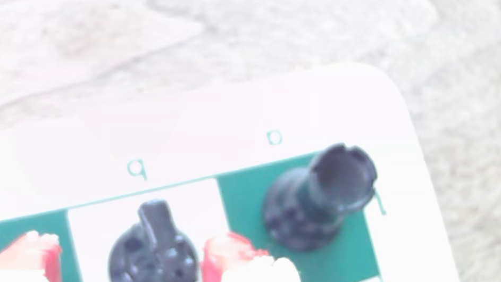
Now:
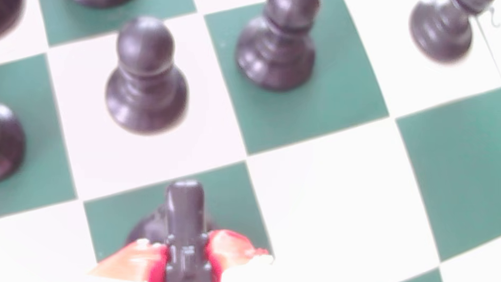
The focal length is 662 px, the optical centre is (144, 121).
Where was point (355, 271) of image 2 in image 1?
out of view
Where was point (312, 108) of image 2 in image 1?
out of view
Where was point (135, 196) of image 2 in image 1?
out of view
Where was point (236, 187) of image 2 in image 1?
out of view
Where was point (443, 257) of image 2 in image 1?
out of view
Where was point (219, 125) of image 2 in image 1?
out of view
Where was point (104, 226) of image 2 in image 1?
out of view
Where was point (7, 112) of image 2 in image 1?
out of view
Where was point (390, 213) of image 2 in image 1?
out of view
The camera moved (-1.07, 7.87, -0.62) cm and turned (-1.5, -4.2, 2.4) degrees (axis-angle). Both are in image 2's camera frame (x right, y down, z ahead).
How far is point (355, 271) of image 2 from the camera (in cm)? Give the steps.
In image 1: out of view, so can't triangulate
Depth by eye ≈ 13.6 cm
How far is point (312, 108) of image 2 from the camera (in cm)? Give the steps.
In image 1: out of view, so can't triangulate
Depth by eye ≈ 14.9 cm
